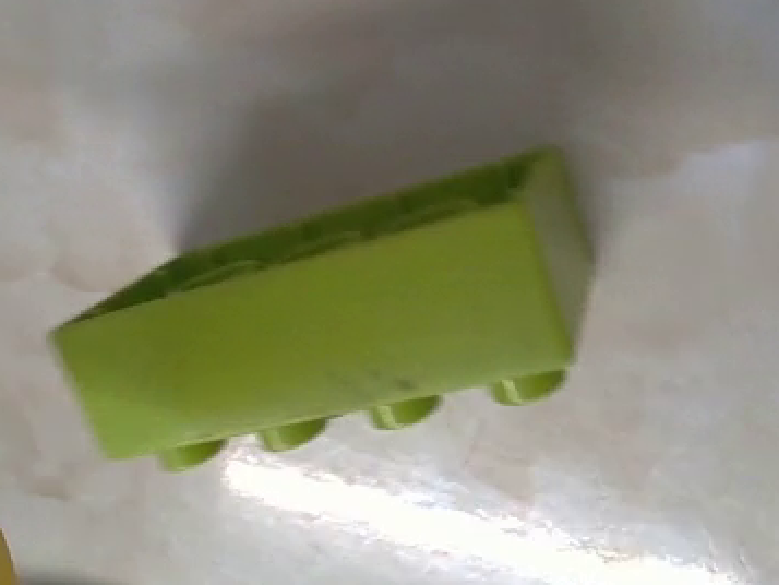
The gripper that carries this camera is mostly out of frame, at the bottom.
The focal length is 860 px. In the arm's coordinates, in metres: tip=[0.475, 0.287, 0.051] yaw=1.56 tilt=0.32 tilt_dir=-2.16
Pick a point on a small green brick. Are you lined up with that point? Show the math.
Small green brick: pixel (378, 306)
Going straight down, the gripper lands at: (504, 403)
Error right in the image ≈ -0.008 m
Error up in the image ≈ 0.027 m
Image right, in the arm's axes = (cos(yaw), sin(yaw)) = (cos(1.56), sin(1.56)) = (0.011, 1.000)
Image up, in the arm's axes = (-sin(yaw), cos(yaw)) = (-1.000, 0.011)
Move = error right × image right + error up × image up = -0.008 × (0.011, 1.000) + 0.027 × (-1.000, 0.011) = (-0.027, -0.008) m
New position = tip + move = (0.475, 0.287) + (-0.027, -0.008) = (0.448, 0.279) m
Distance to move = √((-0.027)² + (-0.008)²) = 0.028 m
Lined up (within 0.02 m)? 0.028 ≥ 0.02, so no
